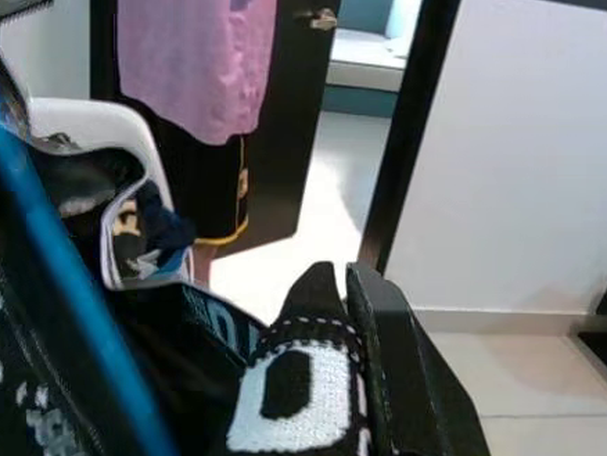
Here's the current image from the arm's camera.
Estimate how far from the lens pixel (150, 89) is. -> 105.0 cm
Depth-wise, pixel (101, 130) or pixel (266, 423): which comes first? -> pixel (266, 423)
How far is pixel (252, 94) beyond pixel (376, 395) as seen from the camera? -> 93.3 cm
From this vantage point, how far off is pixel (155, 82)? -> 103.7 cm
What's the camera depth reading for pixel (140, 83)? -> 106.1 cm
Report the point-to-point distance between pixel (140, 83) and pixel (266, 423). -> 108.8 cm
